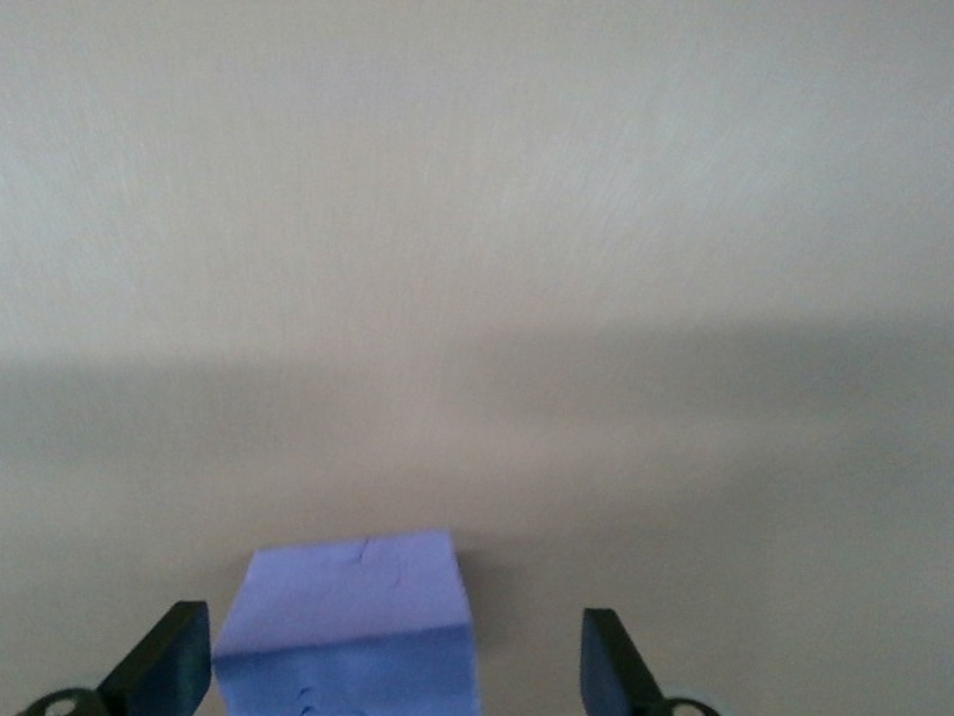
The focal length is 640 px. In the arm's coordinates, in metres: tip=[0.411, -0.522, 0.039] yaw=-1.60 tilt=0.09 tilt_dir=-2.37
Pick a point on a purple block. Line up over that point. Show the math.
Purple block: pixel (345, 646)
Going straight down, the gripper lands at: (396, 638)
Offset right in the image ≈ -0.011 m
Offset up in the image ≈ 0.009 m
Image right, in the arm's axes = (cos(yaw), sin(yaw)) = (cos(-1.60), sin(-1.60)) = (-0.029, -1.000)
Image up, in the arm's axes = (-sin(yaw), cos(yaw)) = (1.000, -0.029)
Move = offset right · image right + offset up · image up = -0.011 · (-0.029, -1.000) + 0.009 · (1.000, -0.029) = (0.009, 0.011) m
Target = tip + move = (0.411, -0.522) + (0.009, 0.011) = (0.420, -0.511) m
Distance to move = √(0.009² + 0.011²) = 0.014 m
Lined up to begin with (within 0.02 m)? 0.014 < 0.02, so yes
